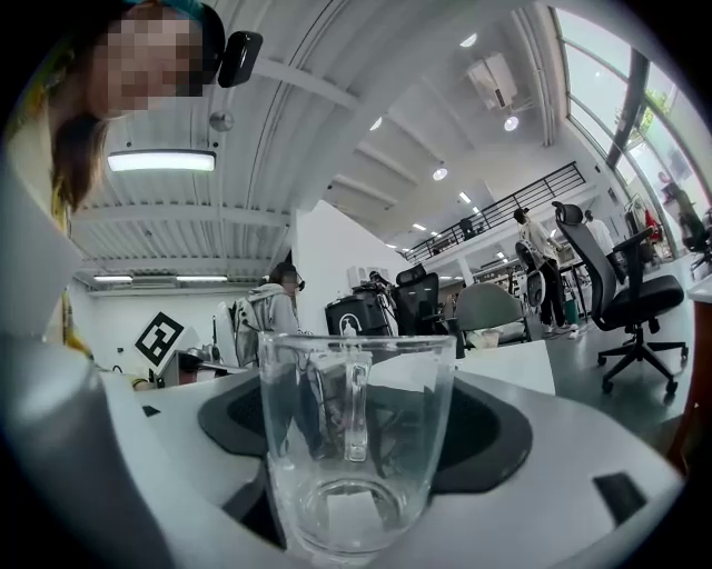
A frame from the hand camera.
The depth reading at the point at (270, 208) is 2.18 meters.
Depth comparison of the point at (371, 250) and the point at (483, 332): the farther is the point at (371, 250).
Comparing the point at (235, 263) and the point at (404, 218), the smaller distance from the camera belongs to the point at (235, 263).
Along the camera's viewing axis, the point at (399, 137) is 4.16 meters out.
